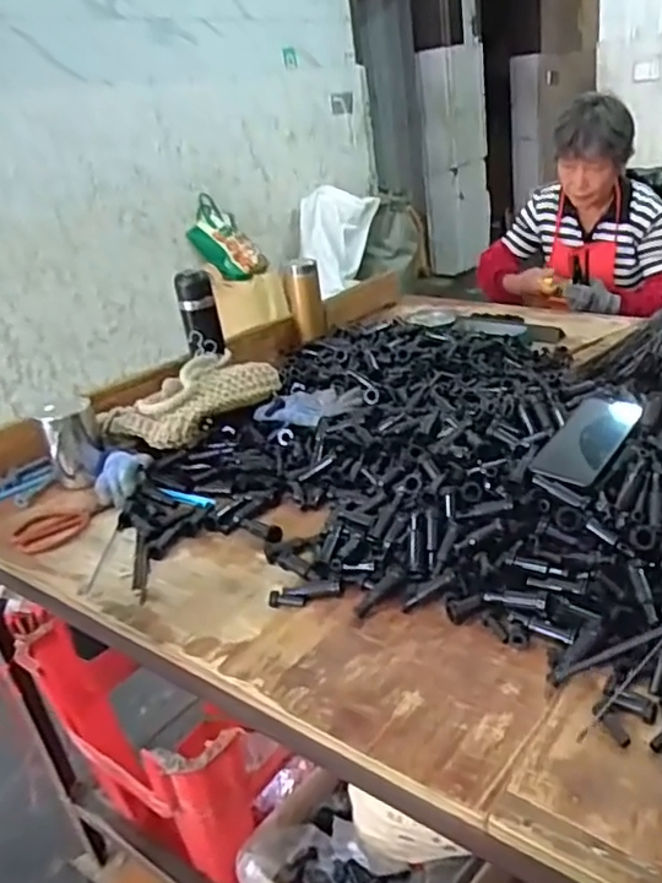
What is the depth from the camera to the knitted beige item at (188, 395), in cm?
114.1
